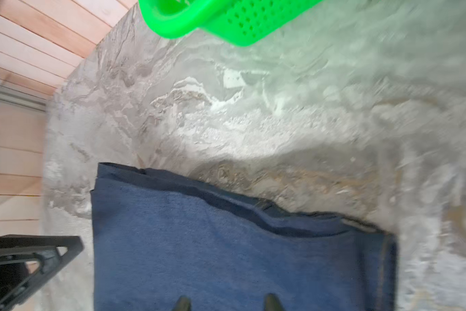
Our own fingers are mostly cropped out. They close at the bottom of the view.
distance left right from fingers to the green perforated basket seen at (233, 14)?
0.9 cm to the right to line up with the green perforated basket seen at (233, 14).
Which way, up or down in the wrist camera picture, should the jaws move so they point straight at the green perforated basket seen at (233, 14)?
Should be up.
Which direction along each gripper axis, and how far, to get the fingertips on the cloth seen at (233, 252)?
Using the gripper's own axes, the move from the fingertips to the cloth seen at (233, 252) is 0.8 cm to the right, 5.3 cm down and 8.3 cm forward.
